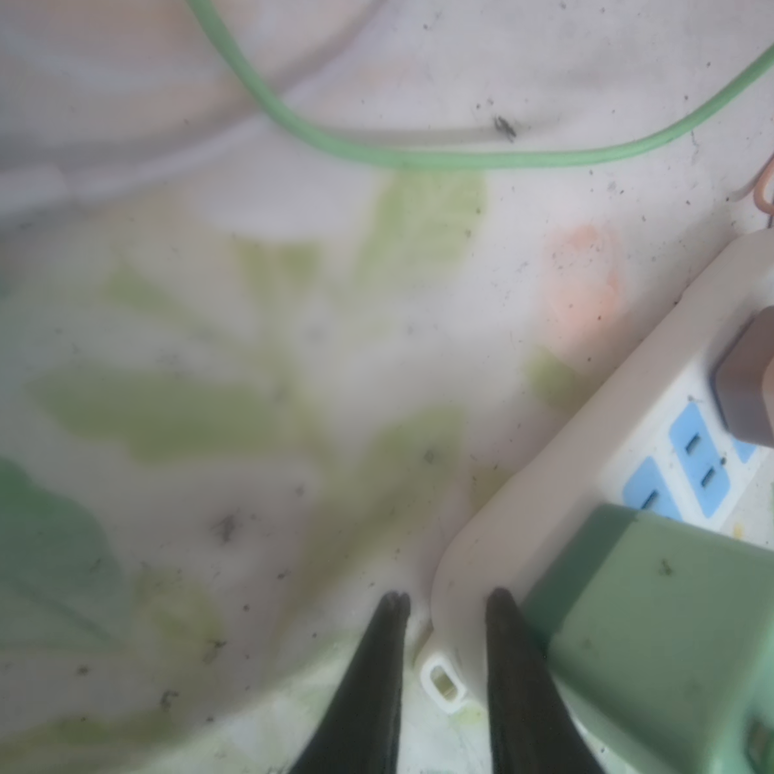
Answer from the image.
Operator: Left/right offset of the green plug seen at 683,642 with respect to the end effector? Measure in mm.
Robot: 41 mm right
